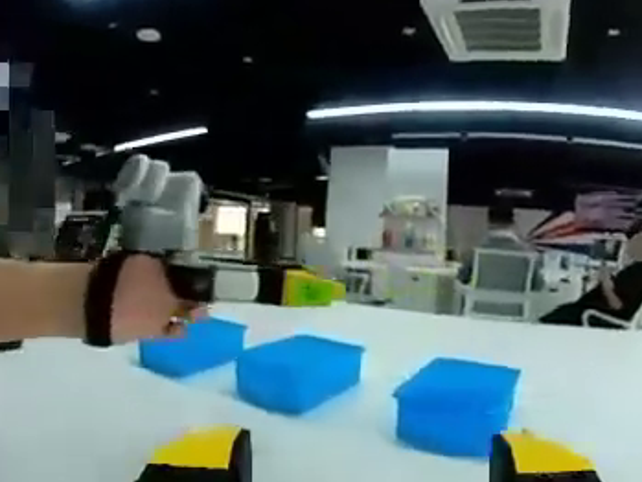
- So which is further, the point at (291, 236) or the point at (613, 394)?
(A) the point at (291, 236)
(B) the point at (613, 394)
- (A) the point at (291, 236)
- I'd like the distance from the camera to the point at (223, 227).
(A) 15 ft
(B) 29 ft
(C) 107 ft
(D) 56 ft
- (A) 15 ft
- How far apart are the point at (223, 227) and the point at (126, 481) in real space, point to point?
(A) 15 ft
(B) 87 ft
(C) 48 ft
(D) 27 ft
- (A) 15 ft
